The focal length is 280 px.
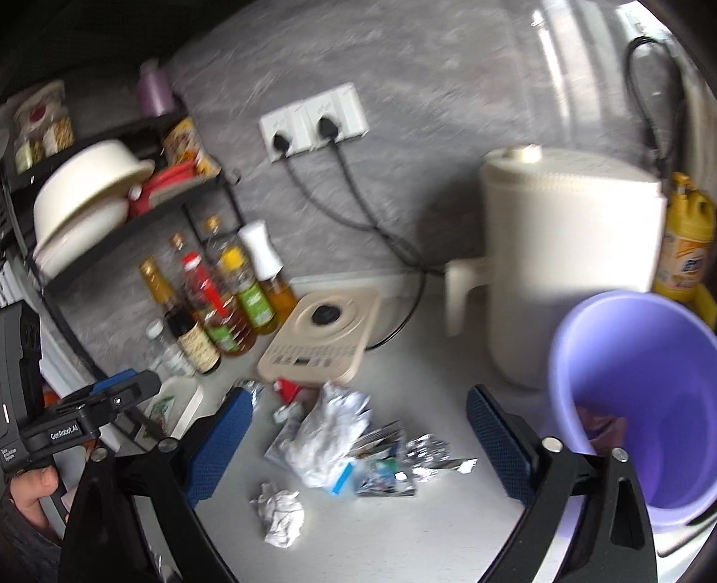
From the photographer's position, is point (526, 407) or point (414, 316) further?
point (414, 316)

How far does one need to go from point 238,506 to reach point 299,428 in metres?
0.139

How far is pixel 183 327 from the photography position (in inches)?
17.02

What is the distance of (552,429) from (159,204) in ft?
1.683

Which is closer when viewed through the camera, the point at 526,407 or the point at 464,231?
the point at 526,407

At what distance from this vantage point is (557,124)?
0.280m

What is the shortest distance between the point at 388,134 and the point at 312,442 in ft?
1.403

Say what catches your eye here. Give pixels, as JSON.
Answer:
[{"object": "bucket", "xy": [643, 397]}]

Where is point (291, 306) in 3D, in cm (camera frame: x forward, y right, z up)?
(55.3, -13.5, -2.9)

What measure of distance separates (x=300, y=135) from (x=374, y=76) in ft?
0.510

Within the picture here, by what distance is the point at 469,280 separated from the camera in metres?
0.320

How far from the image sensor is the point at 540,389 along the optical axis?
279 millimetres

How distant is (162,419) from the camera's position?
14.07 inches

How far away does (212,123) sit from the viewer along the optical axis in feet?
1.387

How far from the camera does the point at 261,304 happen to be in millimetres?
520

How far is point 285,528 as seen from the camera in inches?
8.07

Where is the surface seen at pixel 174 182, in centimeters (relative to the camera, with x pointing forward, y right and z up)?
(36.1, -29.9, 18.3)
